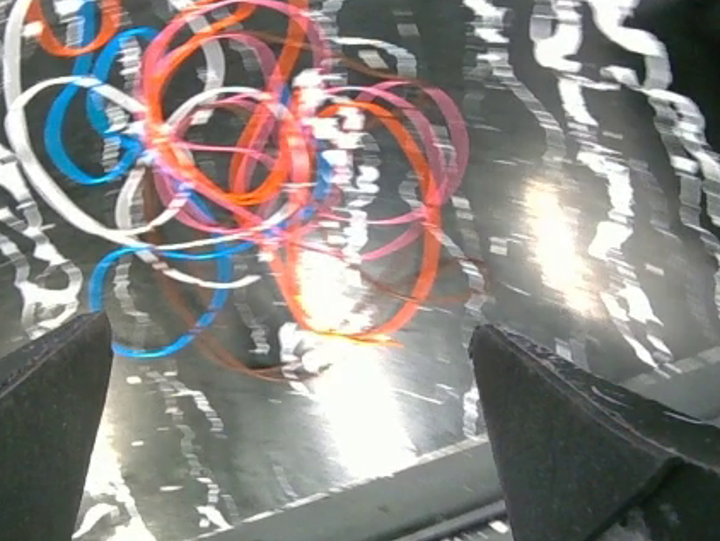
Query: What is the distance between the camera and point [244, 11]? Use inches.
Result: 12.7
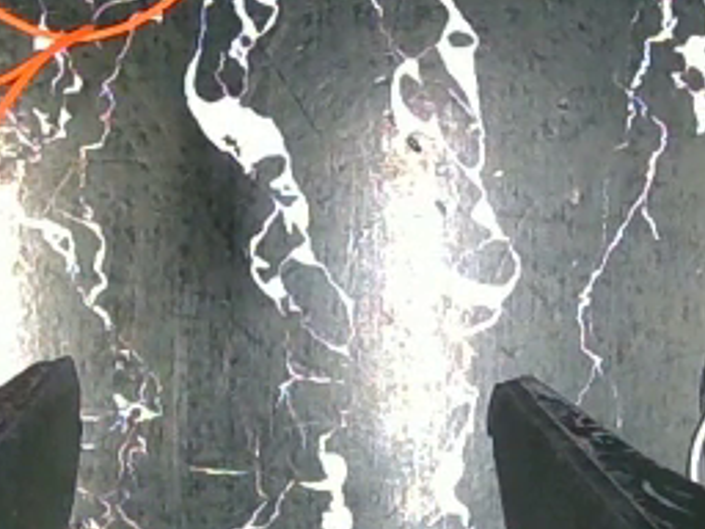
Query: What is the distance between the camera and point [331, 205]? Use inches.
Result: 11.5
